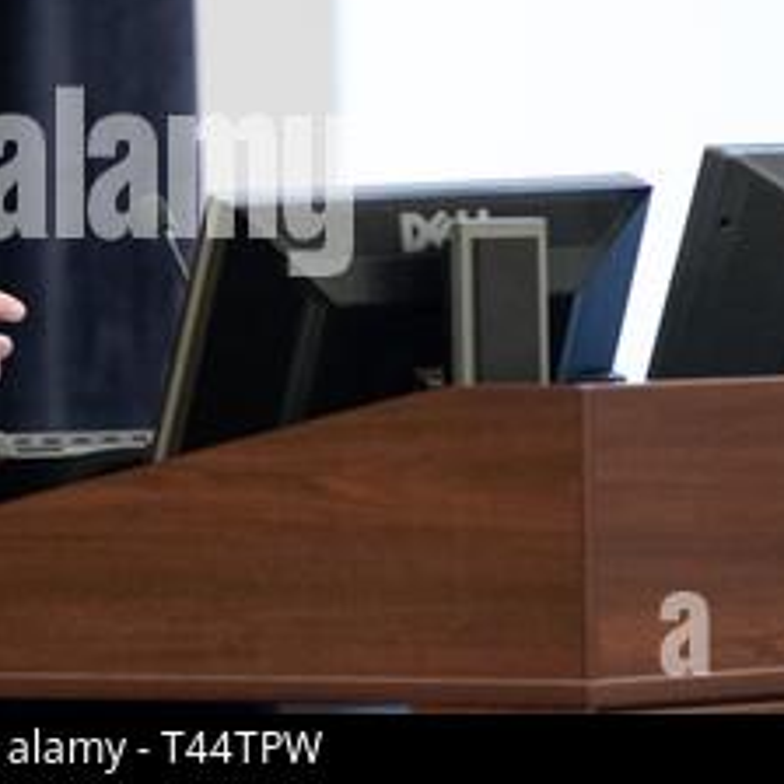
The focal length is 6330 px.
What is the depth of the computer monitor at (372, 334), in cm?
444.5
